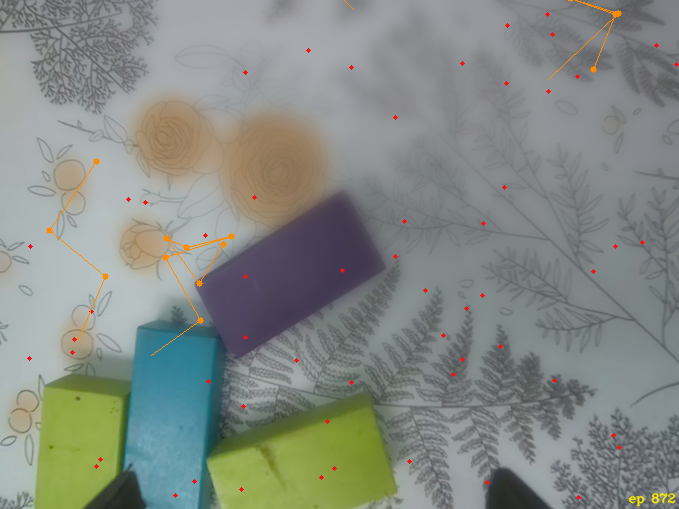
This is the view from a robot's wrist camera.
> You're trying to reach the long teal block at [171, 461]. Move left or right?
Left.
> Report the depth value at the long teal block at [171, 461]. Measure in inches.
5.7 inches.
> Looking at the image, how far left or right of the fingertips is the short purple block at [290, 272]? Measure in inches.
Left: 0.3 inches.
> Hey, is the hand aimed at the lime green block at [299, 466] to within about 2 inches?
Yes.
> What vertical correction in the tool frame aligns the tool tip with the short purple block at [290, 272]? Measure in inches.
Up: 0.9 inches.
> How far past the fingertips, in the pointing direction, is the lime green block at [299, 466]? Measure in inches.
1.3 inches.
